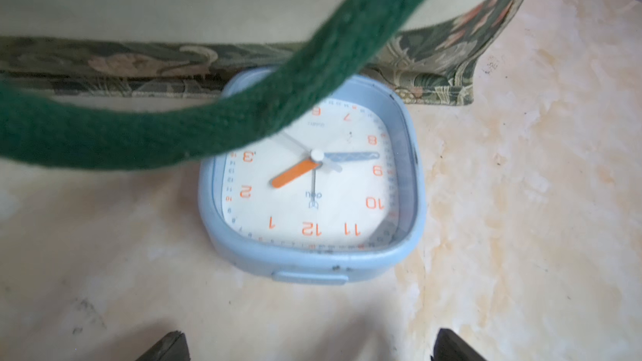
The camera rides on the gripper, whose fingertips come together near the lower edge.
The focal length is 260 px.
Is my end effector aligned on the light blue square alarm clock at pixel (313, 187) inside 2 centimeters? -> no
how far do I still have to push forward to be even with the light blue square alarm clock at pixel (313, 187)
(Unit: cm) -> 3.8 centimeters
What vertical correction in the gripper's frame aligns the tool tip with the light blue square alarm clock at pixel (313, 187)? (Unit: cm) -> up: 4.4 centimeters
